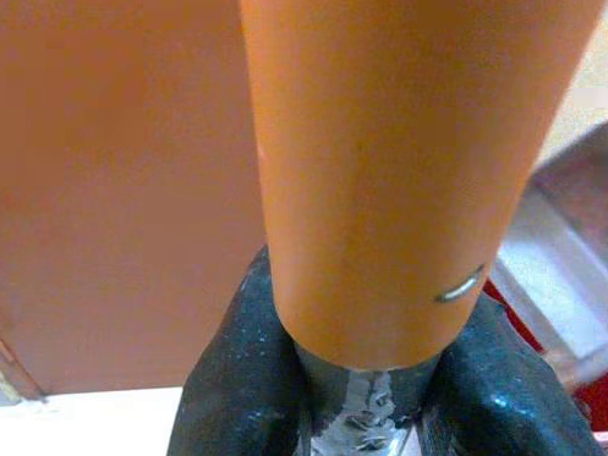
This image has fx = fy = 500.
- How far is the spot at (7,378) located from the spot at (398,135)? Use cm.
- About 105.9 centimetres, straight-line.
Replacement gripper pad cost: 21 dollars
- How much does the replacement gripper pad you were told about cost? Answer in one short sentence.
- The replacement gripper pad costs 21 dollars.
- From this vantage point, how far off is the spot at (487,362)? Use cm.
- Its depth is about 6.4 centimetres.
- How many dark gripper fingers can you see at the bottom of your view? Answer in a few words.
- Two dark fingers.
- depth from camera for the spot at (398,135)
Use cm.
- Somewhere near 4.8 centimetres.
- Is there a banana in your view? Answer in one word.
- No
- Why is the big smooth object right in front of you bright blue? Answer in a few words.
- It's orange, not blue.
